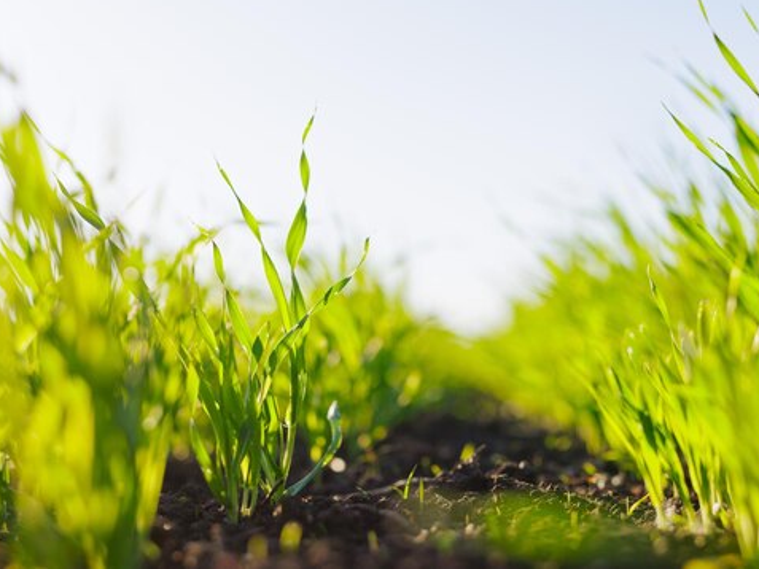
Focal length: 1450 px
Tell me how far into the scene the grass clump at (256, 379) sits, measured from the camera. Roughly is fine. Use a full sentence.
The image puts the grass clump at (256, 379) at a depth of 0.64 m.
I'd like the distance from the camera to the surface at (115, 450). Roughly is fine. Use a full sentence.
The surface at (115, 450) is at a depth of 0.54 m.
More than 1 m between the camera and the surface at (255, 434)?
no
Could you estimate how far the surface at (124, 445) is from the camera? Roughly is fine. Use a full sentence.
The image puts the surface at (124, 445) at a depth of 0.55 m.
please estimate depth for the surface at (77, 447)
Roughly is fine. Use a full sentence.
The camera is separated from the surface at (77, 447) by 0.52 m.
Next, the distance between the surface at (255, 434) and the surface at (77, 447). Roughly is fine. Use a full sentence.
The distance separating the surface at (255, 434) and the surface at (77, 447) is roughly 0.13 m.
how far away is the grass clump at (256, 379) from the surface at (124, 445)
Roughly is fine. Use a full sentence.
The estimated distance from the grass clump at (256, 379) to the surface at (124, 445) is 0.11 m.
